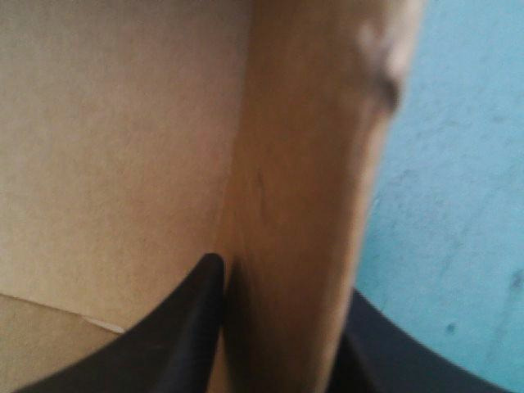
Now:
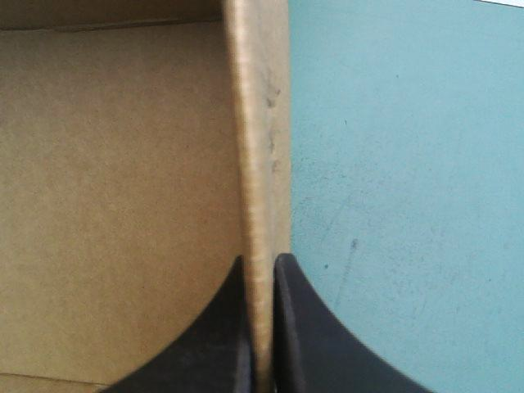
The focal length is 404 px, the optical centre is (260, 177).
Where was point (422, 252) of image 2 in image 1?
out of view
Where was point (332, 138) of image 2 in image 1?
[478, 16]
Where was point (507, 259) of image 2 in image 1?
out of view
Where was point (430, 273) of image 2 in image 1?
out of view
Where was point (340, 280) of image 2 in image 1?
[476, 360]
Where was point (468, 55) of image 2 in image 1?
out of view
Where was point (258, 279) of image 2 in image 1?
moved
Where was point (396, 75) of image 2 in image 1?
out of view
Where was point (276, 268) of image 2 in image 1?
on the gripper
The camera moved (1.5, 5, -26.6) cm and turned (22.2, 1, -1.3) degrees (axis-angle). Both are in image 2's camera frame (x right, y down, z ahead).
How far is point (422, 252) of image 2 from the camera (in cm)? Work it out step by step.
In image 1: out of view, so can't triangulate
Estimated depth ≈ 41.5 cm
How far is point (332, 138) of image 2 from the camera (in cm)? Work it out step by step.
In image 1: (478, 16)
Lens distortion: small
With the camera's turn undone = (478, 16) rotated by (-22.2, -1, 1.3) degrees = (456, 185)
Disparity in x = 456 - 332 = 124 px
Pixels from centre = 456 - 260 = 196 px
Depth = (focal length * move right - pixels from centre * move ahead) / disparity = (404 * 1.5 - 196 * (-26.6)) / 124 = (606 - (-5213.6)) / 124 = 5819.6 / 124 = 46.9 cm
